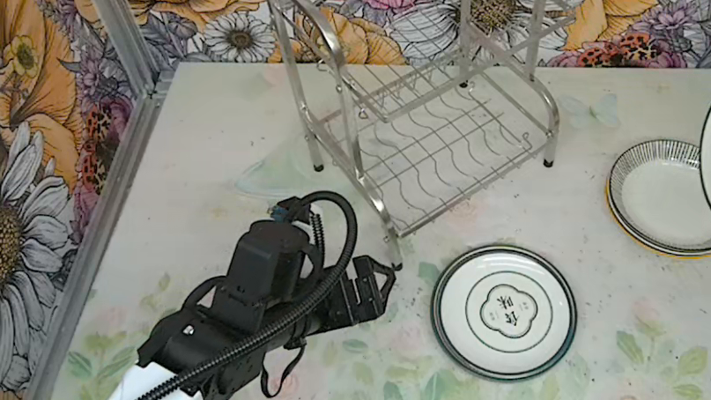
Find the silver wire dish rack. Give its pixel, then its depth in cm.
(431, 100), 76.6 cm
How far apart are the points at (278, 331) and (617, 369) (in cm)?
52.4
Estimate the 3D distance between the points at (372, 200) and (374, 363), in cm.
21.8
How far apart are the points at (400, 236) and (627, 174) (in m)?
0.378
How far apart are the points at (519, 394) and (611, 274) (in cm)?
23.0
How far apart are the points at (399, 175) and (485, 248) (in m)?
0.173
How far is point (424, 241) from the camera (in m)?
1.010
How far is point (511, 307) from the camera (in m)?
0.917
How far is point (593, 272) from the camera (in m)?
0.986
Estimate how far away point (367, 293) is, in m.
0.704
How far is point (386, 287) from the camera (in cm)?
75.0
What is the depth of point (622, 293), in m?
0.963
